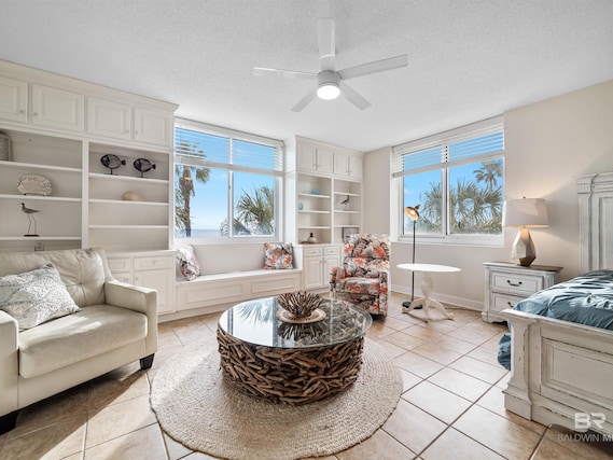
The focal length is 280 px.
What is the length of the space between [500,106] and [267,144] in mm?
3144

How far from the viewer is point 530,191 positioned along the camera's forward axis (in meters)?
3.29

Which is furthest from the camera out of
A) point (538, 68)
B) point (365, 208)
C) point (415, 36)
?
point (365, 208)

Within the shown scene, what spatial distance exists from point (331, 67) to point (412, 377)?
238 cm

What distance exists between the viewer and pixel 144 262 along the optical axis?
302 centimetres

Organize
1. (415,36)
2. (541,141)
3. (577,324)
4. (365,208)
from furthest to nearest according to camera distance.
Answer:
(365,208) > (541,141) > (415,36) > (577,324)

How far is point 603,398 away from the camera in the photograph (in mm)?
1431

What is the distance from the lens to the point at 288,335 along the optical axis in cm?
179

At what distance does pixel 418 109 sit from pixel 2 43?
3.94 meters

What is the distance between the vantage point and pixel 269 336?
176cm

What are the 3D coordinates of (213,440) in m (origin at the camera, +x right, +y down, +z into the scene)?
(-0.48, 1.08, 1.42)

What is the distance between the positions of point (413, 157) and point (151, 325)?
175 inches

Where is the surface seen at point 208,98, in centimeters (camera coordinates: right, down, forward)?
(-110, -146, 309)

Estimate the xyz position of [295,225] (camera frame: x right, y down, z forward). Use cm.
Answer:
(-18, -7, 442)

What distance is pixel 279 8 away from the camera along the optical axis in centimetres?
181

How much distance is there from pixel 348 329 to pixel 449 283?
9.17 feet

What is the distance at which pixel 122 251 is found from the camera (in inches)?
124

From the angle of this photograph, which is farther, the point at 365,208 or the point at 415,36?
the point at 365,208

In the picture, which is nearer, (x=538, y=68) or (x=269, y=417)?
(x=269, y=417)

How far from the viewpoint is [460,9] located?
1.85 m

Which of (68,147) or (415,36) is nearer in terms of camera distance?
(415,36)

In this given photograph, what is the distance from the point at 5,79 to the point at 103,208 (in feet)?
4.41

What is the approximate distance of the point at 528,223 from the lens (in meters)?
2.93
